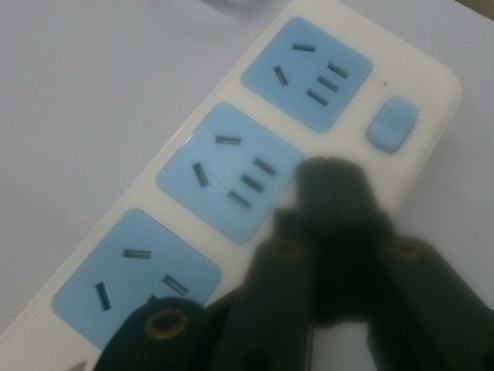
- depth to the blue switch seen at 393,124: 0.12 metres
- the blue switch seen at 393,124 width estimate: 0.01 metres
